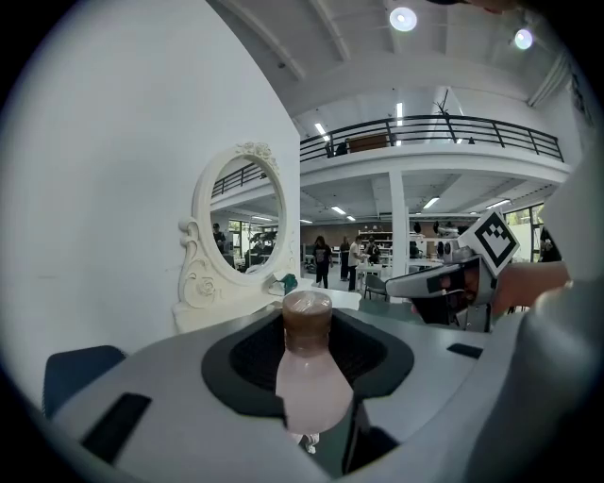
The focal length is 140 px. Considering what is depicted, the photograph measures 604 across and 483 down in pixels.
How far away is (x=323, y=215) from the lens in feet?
16.221

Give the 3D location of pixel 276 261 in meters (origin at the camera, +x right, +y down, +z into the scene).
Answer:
(-0.147, 0.117, 0.757)

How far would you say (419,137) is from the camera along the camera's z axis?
6.574ft

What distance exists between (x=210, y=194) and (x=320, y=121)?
5.174 metres

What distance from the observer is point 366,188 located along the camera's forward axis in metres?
3.093

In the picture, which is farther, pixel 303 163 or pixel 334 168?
pixel 303 163

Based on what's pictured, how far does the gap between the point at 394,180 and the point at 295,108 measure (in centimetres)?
329.8

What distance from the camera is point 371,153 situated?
217.5 centimetres

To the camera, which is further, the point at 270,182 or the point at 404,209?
the point at 404,209

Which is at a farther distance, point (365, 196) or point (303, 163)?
point (365, 196)

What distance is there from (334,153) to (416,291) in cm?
344.1

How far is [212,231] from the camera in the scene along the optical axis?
18.68 inches

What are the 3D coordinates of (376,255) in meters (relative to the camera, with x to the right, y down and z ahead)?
(1.957, 0.402, 3.570)

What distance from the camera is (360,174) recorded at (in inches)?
92.91

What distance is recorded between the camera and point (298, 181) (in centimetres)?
103.4

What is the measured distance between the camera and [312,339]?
0.083 m

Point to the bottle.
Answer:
[309, 368]

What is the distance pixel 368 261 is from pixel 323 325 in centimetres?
363.4
